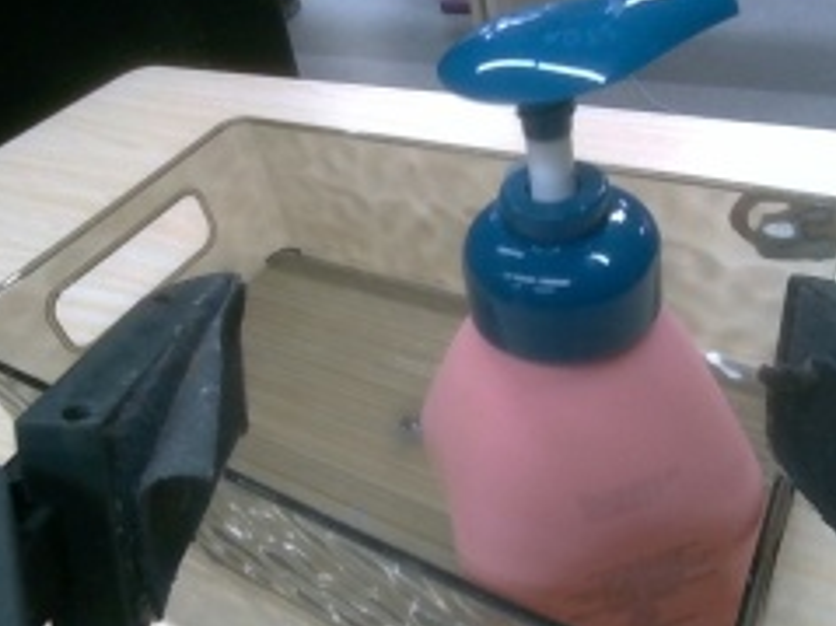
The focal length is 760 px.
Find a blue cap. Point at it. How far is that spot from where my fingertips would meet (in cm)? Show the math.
Where the fingertips would meet: pixel (496, 309), depth ≈ 11.2 cm
Blue cap: pixel (564, 257), depth ≈ 13.5 cm
Ahead = object depth − fingertip depth = 13.5 − 11.2 = 2.3 cm
Right of the fingertips ≈ 1.4 cm
Down from the fingertips ≈ -0.8 cm
Total distance = √(ahead² + right² + down²) = √(2.3² + 1.4² + (-0.8)²) = 2.8 cm
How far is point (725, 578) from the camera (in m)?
0.167
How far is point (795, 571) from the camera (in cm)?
22.0
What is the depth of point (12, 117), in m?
1.130
